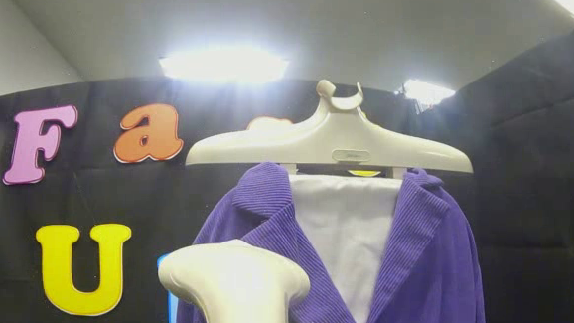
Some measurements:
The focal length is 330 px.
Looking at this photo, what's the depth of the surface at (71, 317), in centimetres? approximately 67.9cm
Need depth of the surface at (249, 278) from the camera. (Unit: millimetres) approximately 148mm
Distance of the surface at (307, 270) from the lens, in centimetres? approximately 30.7cm
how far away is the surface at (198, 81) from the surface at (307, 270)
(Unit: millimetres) approximately 979mm
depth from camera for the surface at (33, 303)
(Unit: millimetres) approximately 647mm
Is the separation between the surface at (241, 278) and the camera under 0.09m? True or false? false
